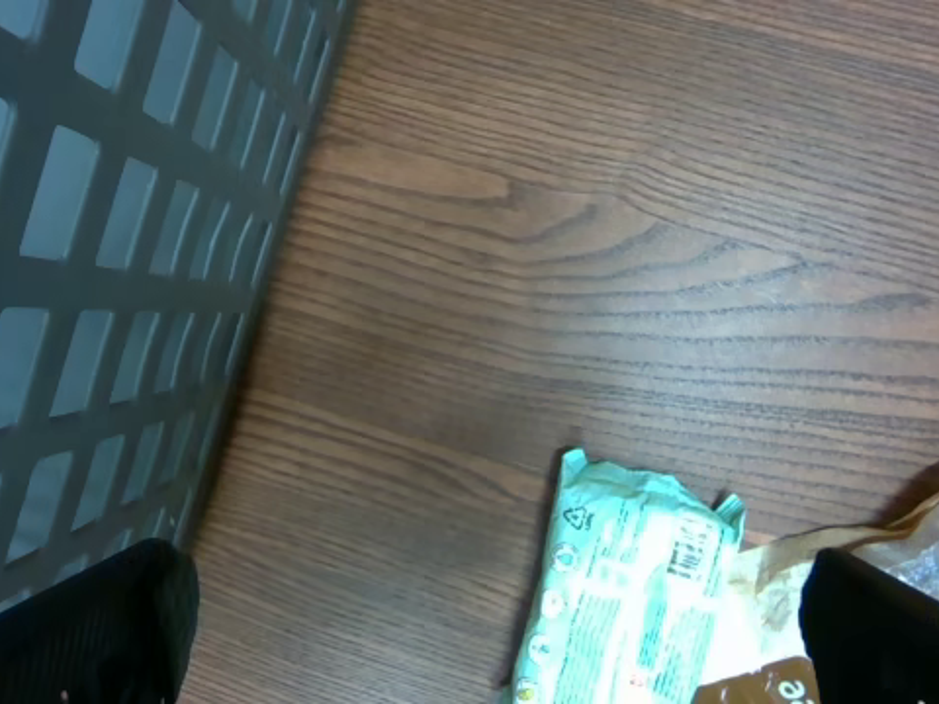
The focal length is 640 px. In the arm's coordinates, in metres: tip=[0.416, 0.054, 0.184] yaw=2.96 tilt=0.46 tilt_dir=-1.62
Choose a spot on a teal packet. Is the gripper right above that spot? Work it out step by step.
Teal packet: at (640, 548)
Where the gripper would land: (514, 430)
Offset right in the image ≈ 0.053 m
Offset up in the image ≈ -0.044 m
Image right, in the arm's axes = (cos(yaw), sin(yaw)) = (cos(2.96), sin(2.96)) = (-0.984, 0.181)
Image up, in the arm's axes = (-sin(yaw), cos(yaw)) = (-0.181, -0.984)
Move = offset right × image right + offset up × image up = 0.053 × (-0.984, 0.181) + (-0.044) × (-0.181, -0.984) = (-0.044, 0.053) m
New position = tip + move = (0.416, 0.054) + (-0.044, 0.053) = (0.372, 0.107) m
Distance to move = √((-0.044)² + 0.053²) = 0.069 m
Lined up (within 0.02 m)? 0.069 ≥ 0.02, so no
